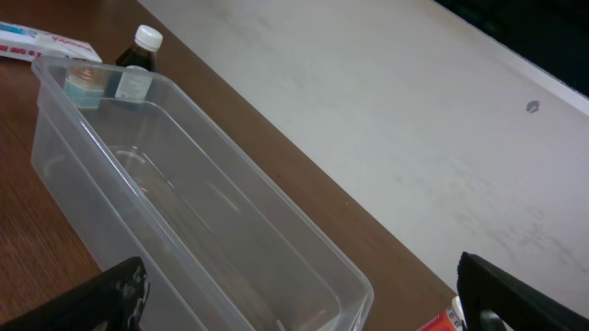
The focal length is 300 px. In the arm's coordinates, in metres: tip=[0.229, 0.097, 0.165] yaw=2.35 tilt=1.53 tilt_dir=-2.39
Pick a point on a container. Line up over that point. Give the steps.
Container: at (167, 198)
Going straight down, the gripper lands: below the image
Gap right in the image: about -0.058 m
Gap up in the image: about 0.210 m
Image right, in the arm's axes = (cos(yaw), sin(yaw)) = (cos(2.35), sin(2.35)) = (-0.703, 0.711)
Image up, in the arm's axes = (-sin(yaw), cos(yaw)) = (-0.711, -0.703)
Move = gap right * image right + gap up * image up = -0.058 * (-0.703, 0.711) + 0.210 * (-0.711, -0.703) = (-0.109, -0.189) m
Goal = tip + move = (0.229, 0.097) + (-0.109, -0.189) = (0.120, -0.092) m
Distance to move = sqrt((-0.109)^2 + (-0.189)^2) = 0.218 m
Lined up before moving (within 0.02 m)? 0.218 >= 0.02, so no
